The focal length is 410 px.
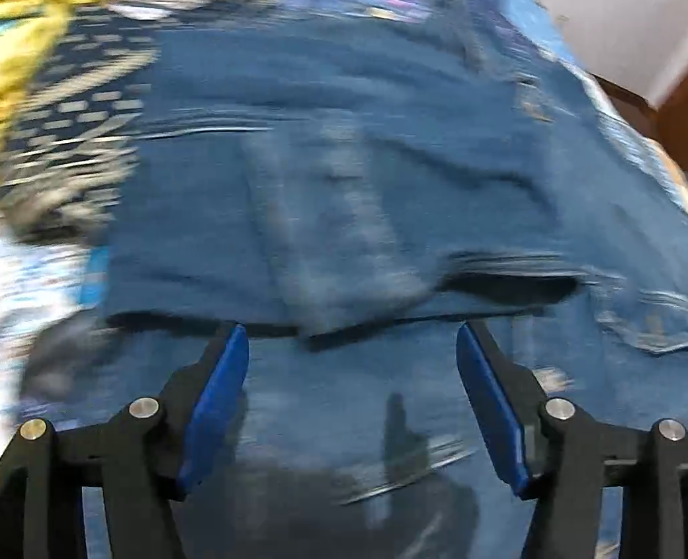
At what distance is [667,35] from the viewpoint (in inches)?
50.36

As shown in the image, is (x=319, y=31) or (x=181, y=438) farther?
(x=319, y=31)

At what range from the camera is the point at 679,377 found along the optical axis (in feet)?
0.766

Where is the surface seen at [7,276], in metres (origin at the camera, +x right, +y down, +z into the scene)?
(-0.219, 0.007, 0.198)

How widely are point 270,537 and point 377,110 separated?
9.20 inches

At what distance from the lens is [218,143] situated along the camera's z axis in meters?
0.207

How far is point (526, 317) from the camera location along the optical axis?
0.741 feet

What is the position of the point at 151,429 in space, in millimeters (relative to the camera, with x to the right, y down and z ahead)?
(-36, 30, 68)

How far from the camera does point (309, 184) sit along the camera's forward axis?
0.192 meters

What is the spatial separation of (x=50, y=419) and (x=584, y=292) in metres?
0.344

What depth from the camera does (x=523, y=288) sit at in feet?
0.732

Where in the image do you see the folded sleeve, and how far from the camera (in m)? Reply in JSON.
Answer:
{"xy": [352, 222], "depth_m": 0.184}

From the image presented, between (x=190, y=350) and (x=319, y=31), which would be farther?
(x=319, y=31)

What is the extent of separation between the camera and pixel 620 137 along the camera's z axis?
1.330 feet

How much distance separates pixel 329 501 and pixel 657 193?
0.428m

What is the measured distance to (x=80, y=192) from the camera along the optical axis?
0.204 m

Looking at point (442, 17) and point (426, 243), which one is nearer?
point (426, 243)

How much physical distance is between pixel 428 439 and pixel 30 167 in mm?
272
